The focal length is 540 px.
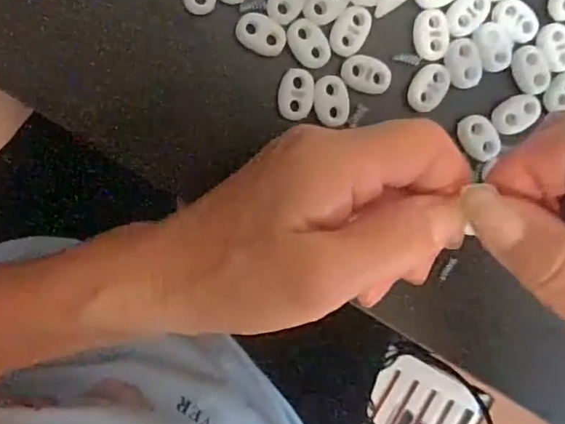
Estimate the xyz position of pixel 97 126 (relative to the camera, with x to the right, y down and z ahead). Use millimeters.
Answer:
(-82, -38, 229)

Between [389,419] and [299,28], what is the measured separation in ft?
2.193

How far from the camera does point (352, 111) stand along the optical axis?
250 millimetres

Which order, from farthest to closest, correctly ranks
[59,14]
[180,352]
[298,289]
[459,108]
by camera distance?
1. [180,352]
2. [459,108]
3. [59,14]
4. [298,289]

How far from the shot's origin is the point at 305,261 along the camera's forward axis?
0.180m

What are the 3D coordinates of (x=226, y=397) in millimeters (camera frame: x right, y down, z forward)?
(-34, 106, 323)

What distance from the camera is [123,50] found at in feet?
0.748

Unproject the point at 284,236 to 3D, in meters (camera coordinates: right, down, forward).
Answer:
(0.000, 0.007, 0.179)

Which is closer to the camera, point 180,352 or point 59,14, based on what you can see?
point 59,14

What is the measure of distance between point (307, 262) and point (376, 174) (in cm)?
3.7

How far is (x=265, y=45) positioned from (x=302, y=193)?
0.086 m

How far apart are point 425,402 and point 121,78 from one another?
0.697 meters

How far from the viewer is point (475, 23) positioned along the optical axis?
25.7 cm

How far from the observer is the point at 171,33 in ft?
0.764

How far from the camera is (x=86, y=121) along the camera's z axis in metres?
0.226

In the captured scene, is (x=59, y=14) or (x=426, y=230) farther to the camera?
(x=59, y=14)

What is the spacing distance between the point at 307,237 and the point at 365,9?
0.388 feet

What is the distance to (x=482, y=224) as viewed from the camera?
19.3 centimetres

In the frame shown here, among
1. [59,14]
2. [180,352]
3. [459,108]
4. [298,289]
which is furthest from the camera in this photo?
[180,352]

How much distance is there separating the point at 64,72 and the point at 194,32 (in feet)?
0.198

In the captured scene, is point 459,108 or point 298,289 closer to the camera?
point 298,289

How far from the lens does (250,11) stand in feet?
0.762

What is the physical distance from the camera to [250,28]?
232 millimetres
